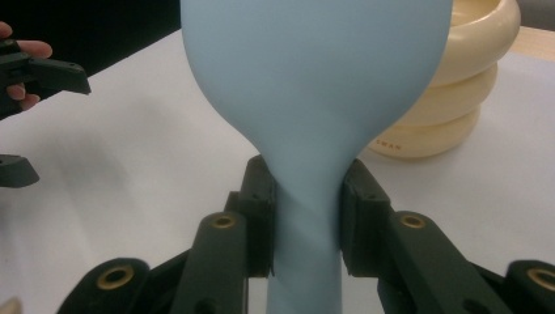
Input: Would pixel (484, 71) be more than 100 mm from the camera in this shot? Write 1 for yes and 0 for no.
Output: 1
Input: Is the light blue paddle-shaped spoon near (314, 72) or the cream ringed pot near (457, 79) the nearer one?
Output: The light blue paddle-shaped spoon.
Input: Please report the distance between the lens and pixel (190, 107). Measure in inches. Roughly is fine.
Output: 13 in.
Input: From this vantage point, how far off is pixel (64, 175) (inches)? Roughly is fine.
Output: 11 in.
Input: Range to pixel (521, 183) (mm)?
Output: 190 mm.
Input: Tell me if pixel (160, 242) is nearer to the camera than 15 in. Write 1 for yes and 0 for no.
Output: 1
